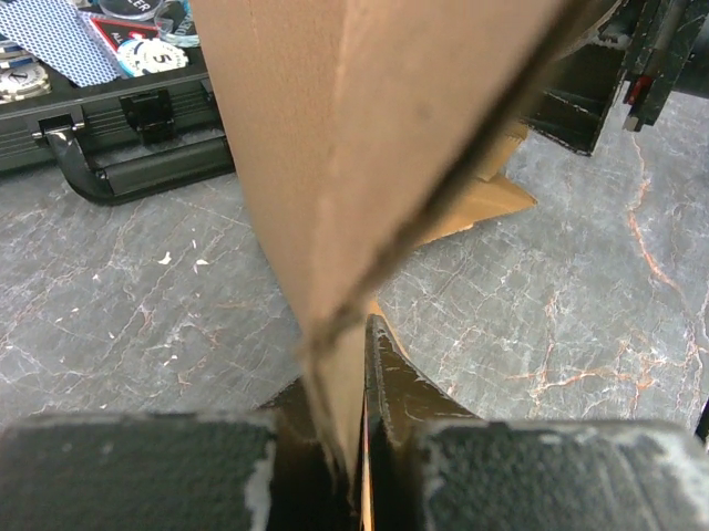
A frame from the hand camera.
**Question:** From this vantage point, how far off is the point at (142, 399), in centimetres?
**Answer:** Around 28.9 cm.

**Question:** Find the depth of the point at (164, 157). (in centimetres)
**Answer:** Close to 36.1 cm.

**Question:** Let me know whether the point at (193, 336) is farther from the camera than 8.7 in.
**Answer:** Yep.

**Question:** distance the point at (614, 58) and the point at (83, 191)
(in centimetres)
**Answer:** Best guess: 34.5 cm.

